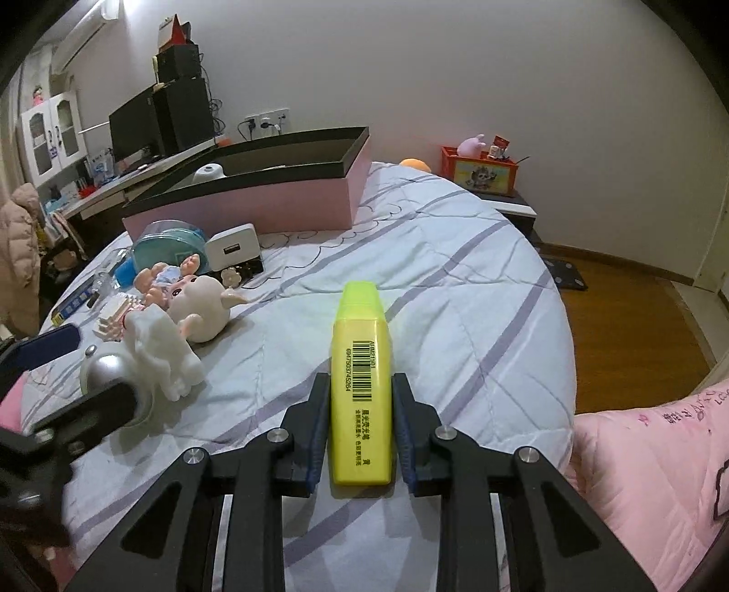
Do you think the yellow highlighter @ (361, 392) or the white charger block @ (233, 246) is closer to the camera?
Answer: the yellow highlighter
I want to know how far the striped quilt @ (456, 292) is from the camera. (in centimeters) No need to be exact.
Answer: 16 centimeters
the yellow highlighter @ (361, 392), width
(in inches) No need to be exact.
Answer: 1 inch
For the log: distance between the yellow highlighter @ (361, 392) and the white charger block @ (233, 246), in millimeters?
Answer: 143 millimeters
